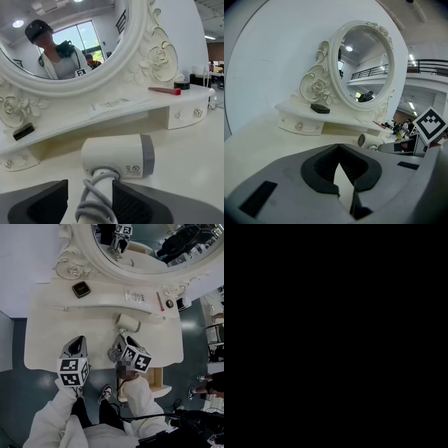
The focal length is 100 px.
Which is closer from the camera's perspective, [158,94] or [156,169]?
[156,169]

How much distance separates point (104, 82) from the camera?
294 mm

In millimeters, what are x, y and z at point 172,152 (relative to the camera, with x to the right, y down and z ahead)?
(132, 80, 198)

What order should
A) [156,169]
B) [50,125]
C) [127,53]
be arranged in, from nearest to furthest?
[156,169] < [50,125] < [127,53]

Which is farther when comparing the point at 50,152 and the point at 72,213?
the point at 50,152

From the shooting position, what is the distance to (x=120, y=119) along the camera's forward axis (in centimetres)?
34.1

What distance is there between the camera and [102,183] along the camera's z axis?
109mm

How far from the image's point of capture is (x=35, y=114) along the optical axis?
0.274m

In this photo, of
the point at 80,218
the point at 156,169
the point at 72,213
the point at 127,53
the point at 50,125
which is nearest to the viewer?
the point at 80,218

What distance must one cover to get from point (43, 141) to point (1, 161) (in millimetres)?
155

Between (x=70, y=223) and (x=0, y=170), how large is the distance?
1.207 feet

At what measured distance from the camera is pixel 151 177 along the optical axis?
0.504ft

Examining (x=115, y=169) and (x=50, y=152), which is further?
(x=50, y=152)

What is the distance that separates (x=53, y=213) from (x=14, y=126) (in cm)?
36.8

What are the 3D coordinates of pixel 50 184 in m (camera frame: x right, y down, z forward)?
(-0.050, 0.061, 0.061)

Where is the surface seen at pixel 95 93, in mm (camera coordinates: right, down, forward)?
(-48, -56, 303)

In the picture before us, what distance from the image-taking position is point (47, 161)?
22.9 centimetres

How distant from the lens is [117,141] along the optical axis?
155 mm

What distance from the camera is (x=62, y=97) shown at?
0.921ft

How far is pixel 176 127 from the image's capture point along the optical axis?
264 millimetres

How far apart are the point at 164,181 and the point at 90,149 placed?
0.137 metres

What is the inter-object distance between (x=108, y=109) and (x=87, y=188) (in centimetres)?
16.5

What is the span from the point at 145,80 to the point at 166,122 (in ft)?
0.469
